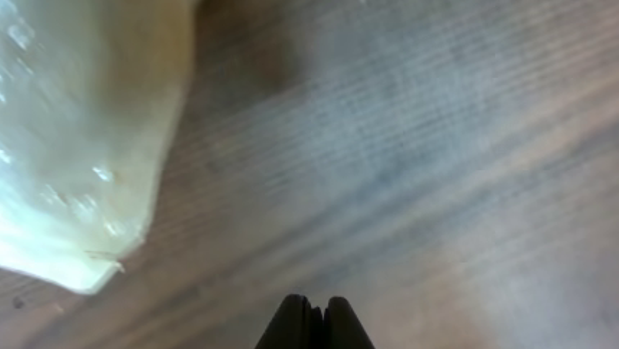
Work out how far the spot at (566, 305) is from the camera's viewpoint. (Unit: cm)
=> 17.6 centimetres
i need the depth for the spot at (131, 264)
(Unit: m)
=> 0.151 metres
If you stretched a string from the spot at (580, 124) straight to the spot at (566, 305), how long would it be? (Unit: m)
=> 0.084 metres
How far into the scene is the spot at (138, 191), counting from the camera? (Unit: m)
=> 0.108 metres
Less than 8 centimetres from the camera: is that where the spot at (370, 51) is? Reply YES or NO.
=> NO
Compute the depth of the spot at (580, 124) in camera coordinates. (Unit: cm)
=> 12.5 centimetres
